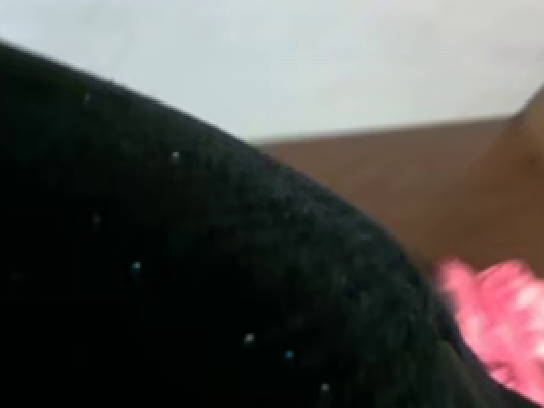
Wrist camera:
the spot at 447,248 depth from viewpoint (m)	0.70
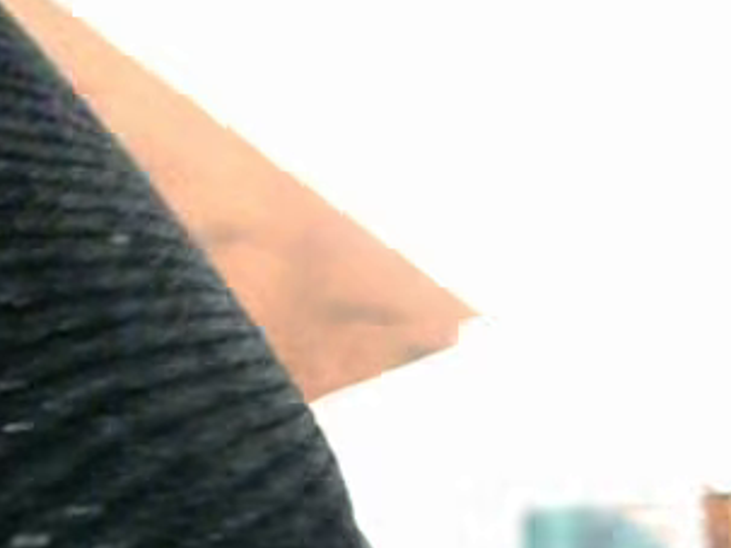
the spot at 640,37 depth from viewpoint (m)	0.47
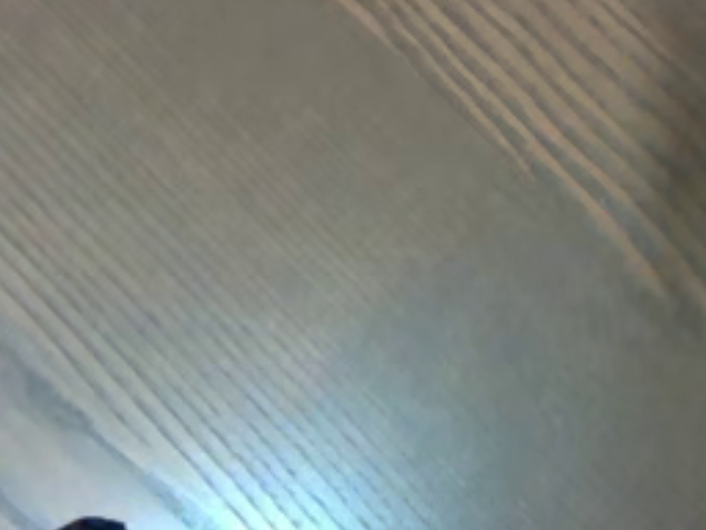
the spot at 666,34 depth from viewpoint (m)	0.36
